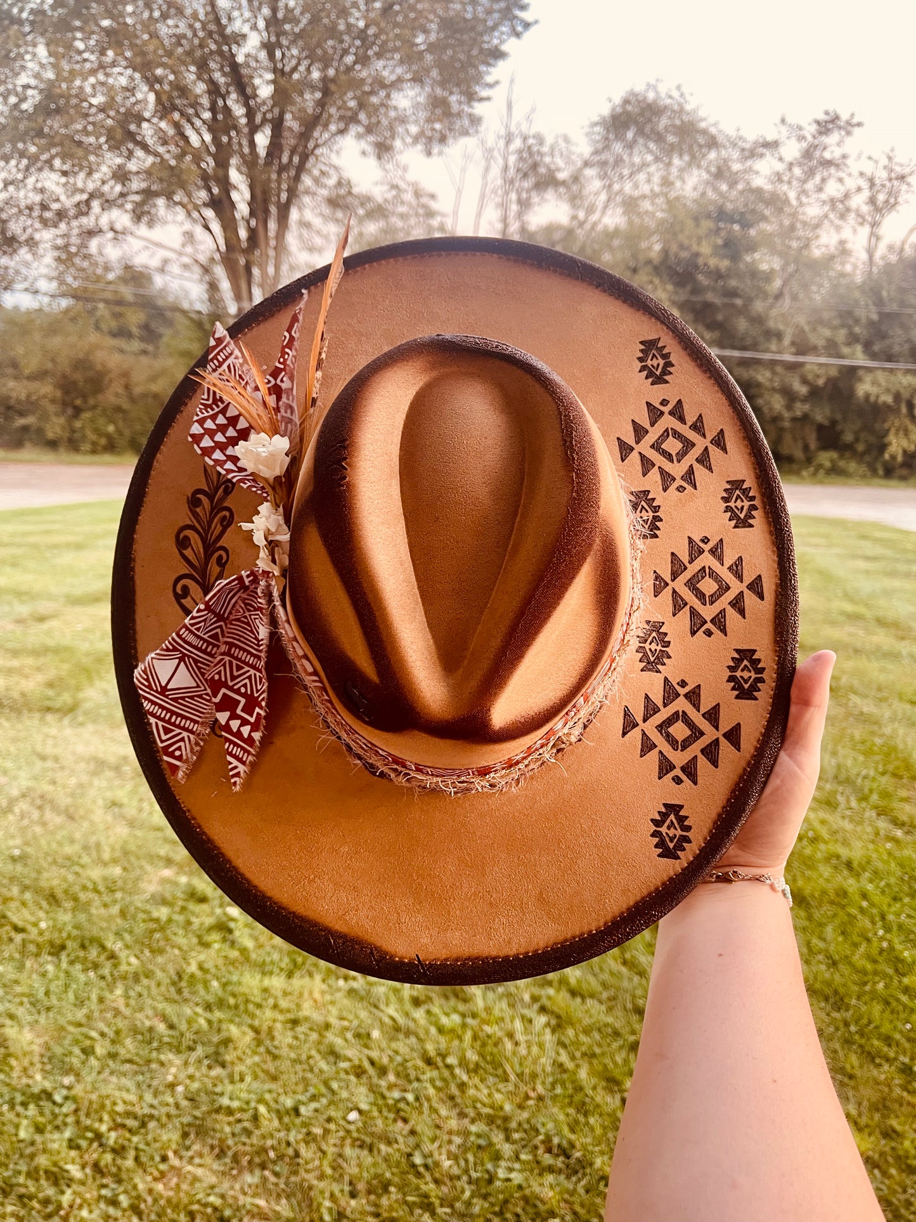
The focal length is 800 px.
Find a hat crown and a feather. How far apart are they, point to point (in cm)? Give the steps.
Hat crown: at (457, 549), depth ≈ 35.3 cm
Feather: at (319, 336), depth ≈ 39.4 cm
Gap across the image ≈ 12.8 cm
Depth gap = 39.4 − 35.3 = 4.1 cm
Straight-line distance = √(gap across the image² + depth gap²) = √(12.8² + 4.1²) = 13.4 cm
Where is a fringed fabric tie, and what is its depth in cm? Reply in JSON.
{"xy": [214, 676], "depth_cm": 41.8}
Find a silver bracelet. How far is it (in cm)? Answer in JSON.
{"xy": [751, 879], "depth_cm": 51.9}
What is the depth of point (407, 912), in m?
0.438
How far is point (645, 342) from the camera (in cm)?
45.3
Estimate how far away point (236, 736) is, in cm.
43.2
